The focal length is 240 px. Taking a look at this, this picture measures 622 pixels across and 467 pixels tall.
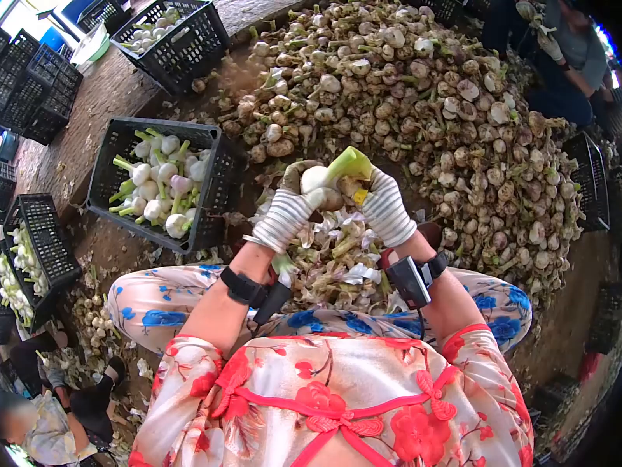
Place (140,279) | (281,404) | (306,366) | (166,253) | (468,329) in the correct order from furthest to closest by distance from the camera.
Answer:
(166,253) > (140,279) > (468,329) > (306,366) > (281,404)

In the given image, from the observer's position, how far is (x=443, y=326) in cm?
29.2

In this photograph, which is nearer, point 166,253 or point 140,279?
point 140,279

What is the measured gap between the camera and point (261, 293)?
327mm

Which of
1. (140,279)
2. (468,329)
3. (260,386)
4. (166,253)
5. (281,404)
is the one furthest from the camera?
(166,253)

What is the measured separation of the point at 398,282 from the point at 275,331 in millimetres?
209

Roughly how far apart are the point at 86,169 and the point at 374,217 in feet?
3.44

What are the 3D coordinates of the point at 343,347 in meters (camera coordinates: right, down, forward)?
(0.037, 0.123, 0.237)

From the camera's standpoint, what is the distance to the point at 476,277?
40.2 centimetres

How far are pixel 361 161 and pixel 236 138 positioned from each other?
54.3 centimetres

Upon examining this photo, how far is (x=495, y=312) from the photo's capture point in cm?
31.4

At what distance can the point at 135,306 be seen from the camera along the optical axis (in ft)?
0.93

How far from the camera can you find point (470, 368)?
199mm

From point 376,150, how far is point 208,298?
60.9cm

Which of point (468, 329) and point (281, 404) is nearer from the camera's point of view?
point (281, 404)

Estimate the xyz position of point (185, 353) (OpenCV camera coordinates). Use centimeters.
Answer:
(-15.1, 15.2, 24.1)

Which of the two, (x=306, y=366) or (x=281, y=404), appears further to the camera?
(x=306, y=366)

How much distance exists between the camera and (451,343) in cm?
26.7

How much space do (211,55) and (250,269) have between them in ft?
2.46

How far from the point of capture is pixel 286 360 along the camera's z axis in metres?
0.21

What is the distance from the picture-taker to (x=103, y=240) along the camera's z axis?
67.2 centimetres

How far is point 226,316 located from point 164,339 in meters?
0.13

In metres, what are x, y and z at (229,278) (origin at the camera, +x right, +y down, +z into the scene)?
(-0.109, 0.061, 0.304)
